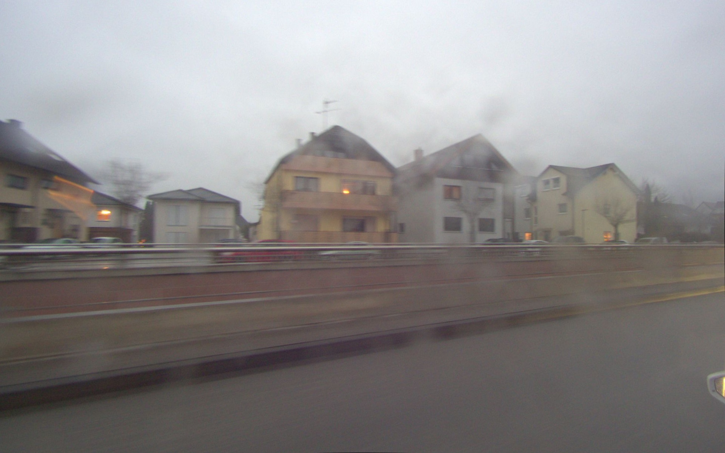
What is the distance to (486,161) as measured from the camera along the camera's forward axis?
34.7 metres

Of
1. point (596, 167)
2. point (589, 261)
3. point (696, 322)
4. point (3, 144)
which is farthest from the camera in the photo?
point (596, 167)

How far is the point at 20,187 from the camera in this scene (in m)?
27.8

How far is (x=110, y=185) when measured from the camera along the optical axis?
45.7ft

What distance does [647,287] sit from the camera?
9219 mm

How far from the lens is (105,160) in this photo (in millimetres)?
13513

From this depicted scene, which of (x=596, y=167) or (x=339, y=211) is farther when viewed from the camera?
(x=596, y=167)

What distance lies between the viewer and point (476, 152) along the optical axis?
1343 inches

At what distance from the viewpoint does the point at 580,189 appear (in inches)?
1550

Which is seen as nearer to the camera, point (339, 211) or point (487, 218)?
point (339, 211)

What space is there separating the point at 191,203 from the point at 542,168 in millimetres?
40897

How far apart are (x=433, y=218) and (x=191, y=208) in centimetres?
2899

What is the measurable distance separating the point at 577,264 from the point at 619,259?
6.39 ft

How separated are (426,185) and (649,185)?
3544 cm

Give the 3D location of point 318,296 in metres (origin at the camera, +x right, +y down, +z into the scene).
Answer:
(-1.79, 2.49, 14.29)

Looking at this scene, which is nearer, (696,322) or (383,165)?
(696,322)

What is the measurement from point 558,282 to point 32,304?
13.3m

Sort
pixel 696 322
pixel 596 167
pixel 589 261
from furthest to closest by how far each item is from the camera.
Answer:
pixel 596 167, pixel 589 261, pixel 696 322

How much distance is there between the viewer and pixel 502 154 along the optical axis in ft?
113

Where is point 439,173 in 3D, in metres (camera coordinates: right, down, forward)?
(6.50, -4.68, 32.49)

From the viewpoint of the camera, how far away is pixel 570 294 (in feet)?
25.8

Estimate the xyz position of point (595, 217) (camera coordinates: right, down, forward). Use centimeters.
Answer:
(2488, -124, 4024)

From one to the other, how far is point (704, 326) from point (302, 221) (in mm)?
24508
